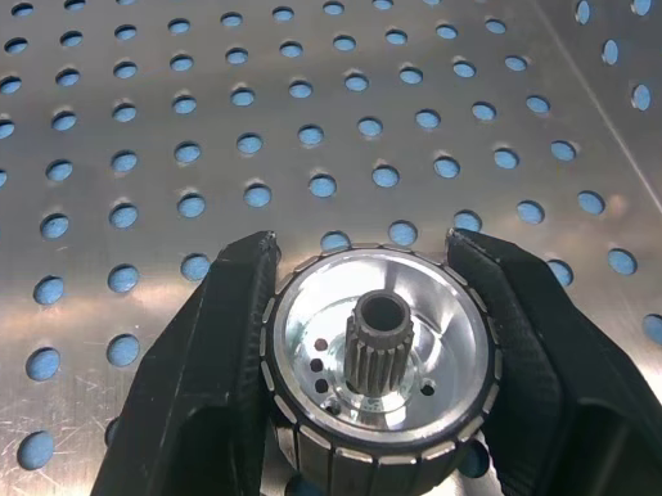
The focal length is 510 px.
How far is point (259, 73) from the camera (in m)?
0.156
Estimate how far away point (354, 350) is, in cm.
7.1
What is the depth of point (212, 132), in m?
0.144
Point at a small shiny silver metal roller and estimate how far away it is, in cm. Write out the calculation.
Pixel: (381, 369)
Endpoints: (262, 371), (494, 371)
Apparent span = 494 − 262 = 232 px
Real span ≈ 3.3 cm
Depth = focal length × real span ÷ apparent span = 510 × 3.3 ÷ 232 = 7.3 cm
